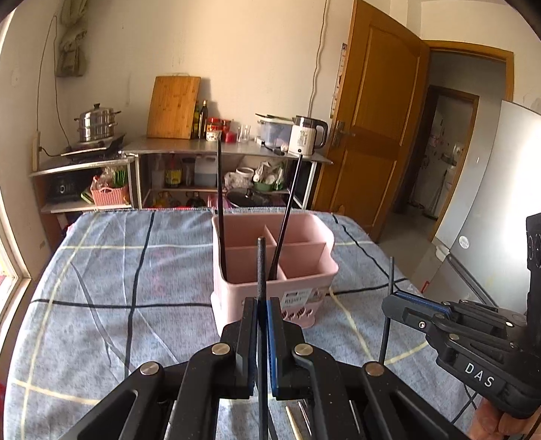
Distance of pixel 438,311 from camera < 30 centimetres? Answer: Yes.
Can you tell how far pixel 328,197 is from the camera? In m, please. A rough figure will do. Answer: About 1.60 metres.
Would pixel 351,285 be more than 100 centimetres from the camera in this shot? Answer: No.
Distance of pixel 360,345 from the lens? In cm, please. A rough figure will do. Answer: The camera is 29 centimetres from pixel 360,345.
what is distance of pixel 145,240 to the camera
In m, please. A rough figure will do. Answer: Estimated at 0.43 metres.
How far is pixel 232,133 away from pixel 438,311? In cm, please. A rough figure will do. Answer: That's roughly 152 centimetres.
